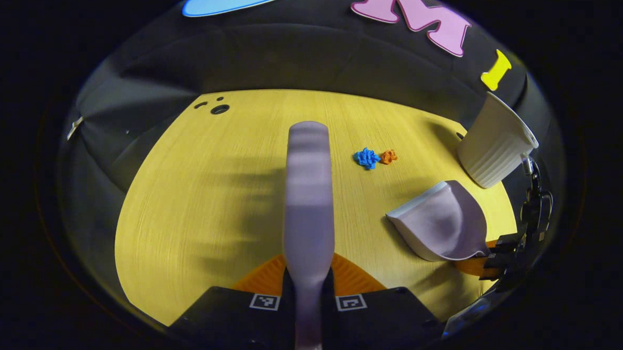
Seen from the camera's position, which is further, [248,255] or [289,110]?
[289,110]

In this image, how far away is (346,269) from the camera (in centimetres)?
10.4

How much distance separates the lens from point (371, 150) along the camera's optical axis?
308mm

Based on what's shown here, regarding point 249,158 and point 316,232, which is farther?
point 249,158

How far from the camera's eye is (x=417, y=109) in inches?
19.72

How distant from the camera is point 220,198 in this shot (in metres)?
0.225

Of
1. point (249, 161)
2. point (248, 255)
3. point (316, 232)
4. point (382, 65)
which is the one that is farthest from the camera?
point (382, 65)

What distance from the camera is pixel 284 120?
0.350 meters

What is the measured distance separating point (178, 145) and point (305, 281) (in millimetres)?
378

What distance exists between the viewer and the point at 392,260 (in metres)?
0.196

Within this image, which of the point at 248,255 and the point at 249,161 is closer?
the point at 248,255

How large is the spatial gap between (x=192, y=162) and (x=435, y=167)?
1.731 ft

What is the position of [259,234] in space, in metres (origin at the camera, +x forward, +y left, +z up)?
(0.203, 0.069, -0.090)

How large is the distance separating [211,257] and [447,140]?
0.694m

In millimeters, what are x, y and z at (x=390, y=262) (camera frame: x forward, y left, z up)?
(194, -116, -143)

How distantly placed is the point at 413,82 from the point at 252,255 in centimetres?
63.1

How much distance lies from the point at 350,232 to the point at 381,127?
11.96 inches

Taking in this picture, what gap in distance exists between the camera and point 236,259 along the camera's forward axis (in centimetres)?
17.7

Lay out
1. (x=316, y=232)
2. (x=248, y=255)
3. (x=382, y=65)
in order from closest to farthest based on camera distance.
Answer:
(x=316, y=232), (x=248, y=255), (x=382, y=65)

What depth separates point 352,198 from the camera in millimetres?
255

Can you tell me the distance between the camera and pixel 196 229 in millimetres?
190

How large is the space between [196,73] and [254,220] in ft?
1.628

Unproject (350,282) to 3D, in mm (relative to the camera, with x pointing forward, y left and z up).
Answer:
(87, -26, -79)
